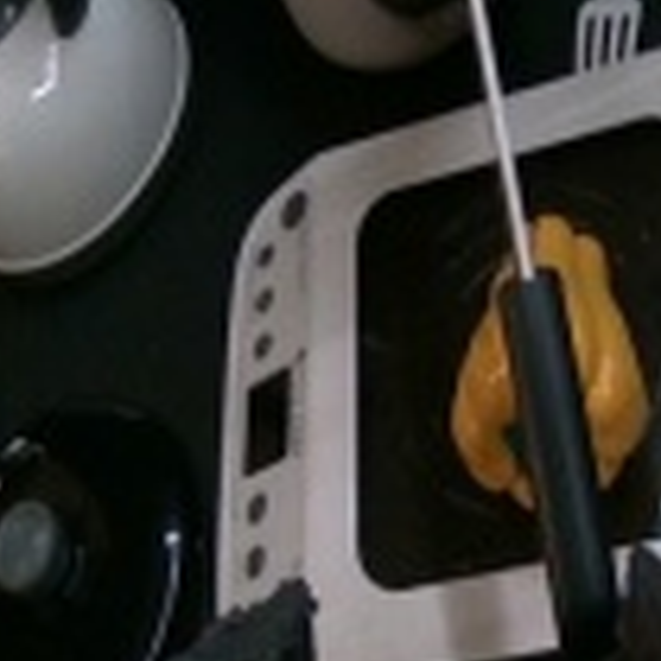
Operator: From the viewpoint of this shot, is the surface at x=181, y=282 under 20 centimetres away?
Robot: no
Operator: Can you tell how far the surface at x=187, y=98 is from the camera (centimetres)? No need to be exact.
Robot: 44 centimetres
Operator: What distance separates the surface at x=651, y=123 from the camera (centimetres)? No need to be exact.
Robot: 32 centimetres
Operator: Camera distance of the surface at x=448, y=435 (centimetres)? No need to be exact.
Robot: 31 centimetres
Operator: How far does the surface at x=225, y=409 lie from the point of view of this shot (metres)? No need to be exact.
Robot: 0.36 metres
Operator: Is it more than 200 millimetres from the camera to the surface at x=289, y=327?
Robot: yes
